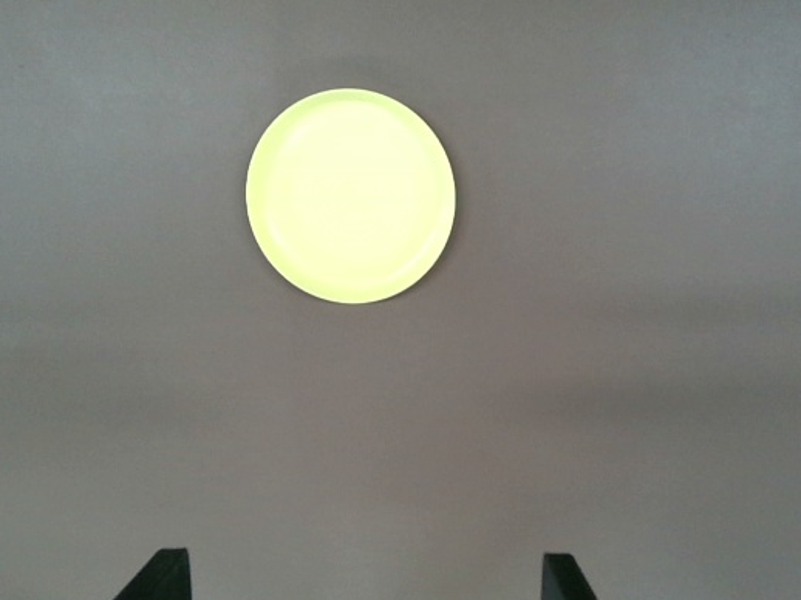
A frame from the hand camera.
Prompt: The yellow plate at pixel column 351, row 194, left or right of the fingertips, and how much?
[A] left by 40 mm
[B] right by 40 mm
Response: A

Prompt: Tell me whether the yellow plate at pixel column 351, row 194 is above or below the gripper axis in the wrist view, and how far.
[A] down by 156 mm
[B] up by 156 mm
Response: B

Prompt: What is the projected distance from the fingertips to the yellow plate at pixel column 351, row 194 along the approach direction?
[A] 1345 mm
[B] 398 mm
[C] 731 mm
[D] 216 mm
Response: B

